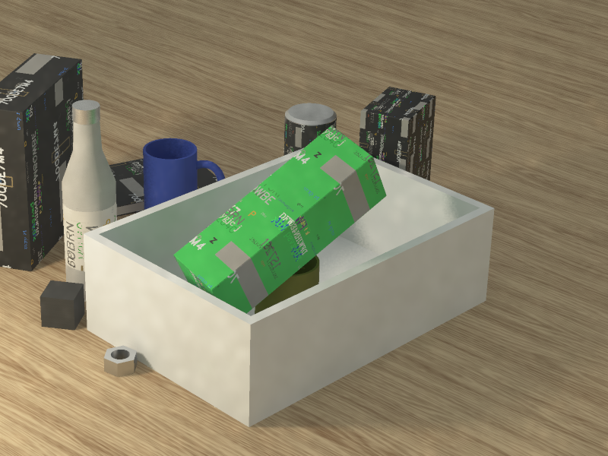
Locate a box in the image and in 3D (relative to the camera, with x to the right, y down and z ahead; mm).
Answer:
[283, 222], at (-21, -6, 1627)

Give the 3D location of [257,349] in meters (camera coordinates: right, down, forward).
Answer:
(-0.046, 0.120, 1.557)

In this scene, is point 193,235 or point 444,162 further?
point 444,162

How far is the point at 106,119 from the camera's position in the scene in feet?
7.46

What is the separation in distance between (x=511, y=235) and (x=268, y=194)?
1.462ft

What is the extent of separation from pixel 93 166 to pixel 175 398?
28.5 cm

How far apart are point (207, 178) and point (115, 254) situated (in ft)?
1.40

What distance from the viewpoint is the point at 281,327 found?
5.158 feet

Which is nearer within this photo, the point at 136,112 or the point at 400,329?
the point at 400,329

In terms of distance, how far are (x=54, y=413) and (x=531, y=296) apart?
0.58 metres

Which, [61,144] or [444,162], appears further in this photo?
[444,162]

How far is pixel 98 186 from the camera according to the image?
1.75 meters

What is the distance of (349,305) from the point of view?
1644mm

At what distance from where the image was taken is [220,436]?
1.57 meters

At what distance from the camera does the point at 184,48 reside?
2.54m

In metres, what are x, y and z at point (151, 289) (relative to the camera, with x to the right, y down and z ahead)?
(-0.158, 0.063, 1.636)

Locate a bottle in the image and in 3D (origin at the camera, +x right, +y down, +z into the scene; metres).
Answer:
[86,188], at (-0.240, -0.043, 1.742)

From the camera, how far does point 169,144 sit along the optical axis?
6.474ft

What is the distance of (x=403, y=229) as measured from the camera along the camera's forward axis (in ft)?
6.16
